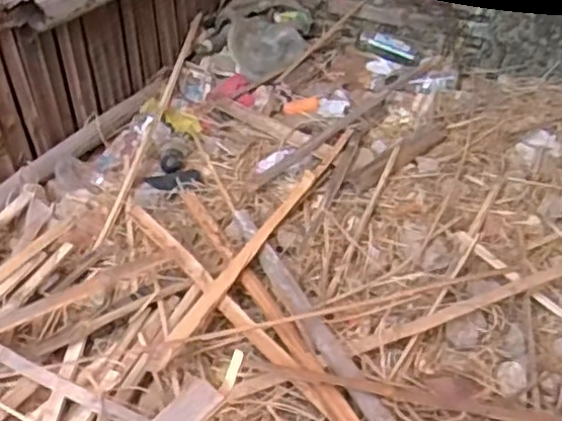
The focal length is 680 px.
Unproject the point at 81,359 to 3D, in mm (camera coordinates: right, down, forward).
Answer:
(-284, 213, 979)

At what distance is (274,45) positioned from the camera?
1692 mm

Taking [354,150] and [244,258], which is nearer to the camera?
[244,258]

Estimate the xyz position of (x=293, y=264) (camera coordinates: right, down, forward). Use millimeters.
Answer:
(20, 91, 1143)

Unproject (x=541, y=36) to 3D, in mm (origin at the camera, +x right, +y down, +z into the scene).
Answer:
(623, -416, 1620)

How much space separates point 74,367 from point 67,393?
48 millimetres

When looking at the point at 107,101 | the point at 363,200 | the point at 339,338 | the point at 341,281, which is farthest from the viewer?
the point at 107,101

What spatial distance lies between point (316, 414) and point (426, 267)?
345mm

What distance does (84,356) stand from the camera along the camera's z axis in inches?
38.69

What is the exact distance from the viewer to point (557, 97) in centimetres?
155.2

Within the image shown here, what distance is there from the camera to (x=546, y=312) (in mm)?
1055

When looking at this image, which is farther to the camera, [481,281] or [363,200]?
[363,200]

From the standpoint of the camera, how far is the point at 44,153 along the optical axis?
1328mm

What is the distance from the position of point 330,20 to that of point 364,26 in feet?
0.32

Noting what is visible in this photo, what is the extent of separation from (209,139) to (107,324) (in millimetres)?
543

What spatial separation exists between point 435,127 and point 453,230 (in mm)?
348

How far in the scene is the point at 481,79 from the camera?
1.66 metres

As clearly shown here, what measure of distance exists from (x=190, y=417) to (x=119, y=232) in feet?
2.99

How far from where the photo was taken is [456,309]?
1.05 meters

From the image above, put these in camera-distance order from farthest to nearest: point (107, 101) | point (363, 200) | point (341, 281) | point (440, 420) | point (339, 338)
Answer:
point (107, 101), point (363, 200), point (341, 281), point (339, 338), point (440, 420)

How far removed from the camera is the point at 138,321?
1.03 m

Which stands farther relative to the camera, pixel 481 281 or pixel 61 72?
pixel 61 72

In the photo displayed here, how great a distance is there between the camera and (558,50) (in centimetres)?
162.5
